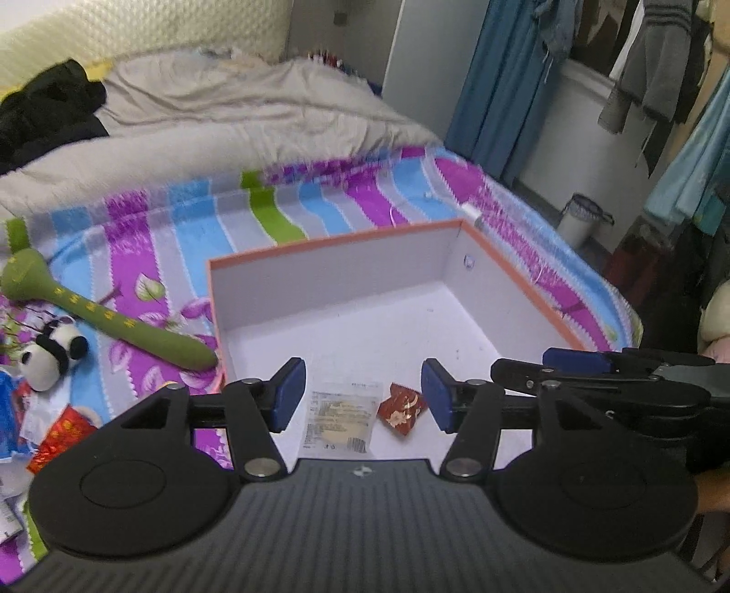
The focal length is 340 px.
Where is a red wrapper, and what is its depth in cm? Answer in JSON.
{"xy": [403, 408], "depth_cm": 33.6}
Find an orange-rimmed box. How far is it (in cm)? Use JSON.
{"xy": [333, 244], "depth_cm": 38.5}
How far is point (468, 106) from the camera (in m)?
2.044
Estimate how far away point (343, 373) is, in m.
0.385
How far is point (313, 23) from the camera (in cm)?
152.0
